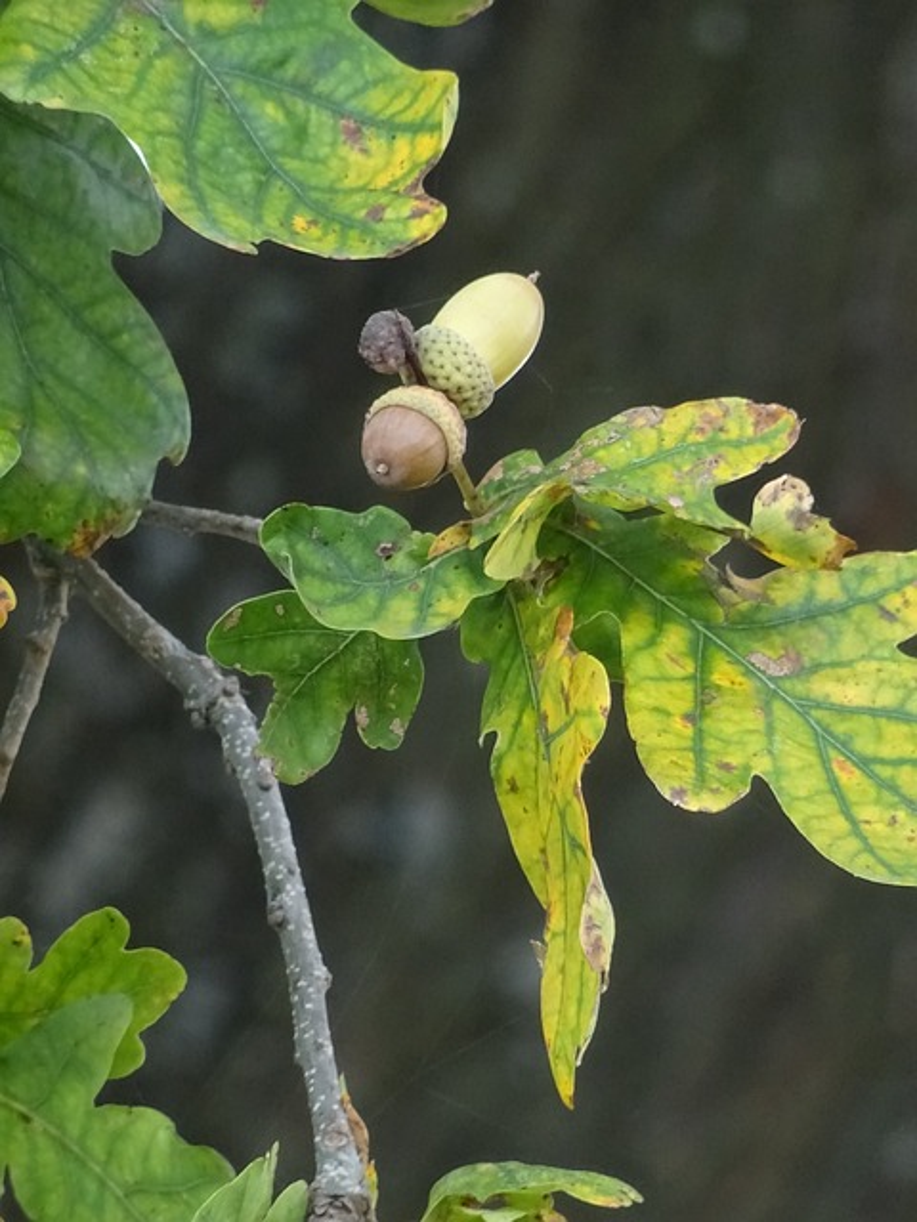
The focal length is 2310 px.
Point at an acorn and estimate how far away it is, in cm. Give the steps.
Location: (480, 338)
Opposite edges: (440, 390), (528, 277)
Span in pixels = √((528 − 440)² + (390 − 277)²) = 143 px
True span ≈ 2.9 cm
Distance = focal length × true span / span in pixels = 2310 × 2.9 / 143 = 46.8 cm
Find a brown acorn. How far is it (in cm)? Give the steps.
Location: (411, 438)
Opposite edges: (373, 480), (449, 400)
Span in pixels = √((449 − 373)² + (480 − 400)²) = 110 px
True span ≈ 2.2 cm
Distance = focal length × true span / span in pixels = 2310 × 2.2 / 110 = 46.2 cm
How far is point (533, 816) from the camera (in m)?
0.45
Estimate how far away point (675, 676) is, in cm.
45.9
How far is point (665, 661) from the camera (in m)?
0.46
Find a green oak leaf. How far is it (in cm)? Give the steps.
Location: (547, 799)
Opposite edges: (520, 592), (570, 1104)
Span in pixels = √((570 − 520)² + (1104 − 592)²) = 514 px
True span ≈ 9.8 cm
Distance = focal length × true span / span in pixels = 2310 × 9.8 / 514 = 44.0 cm
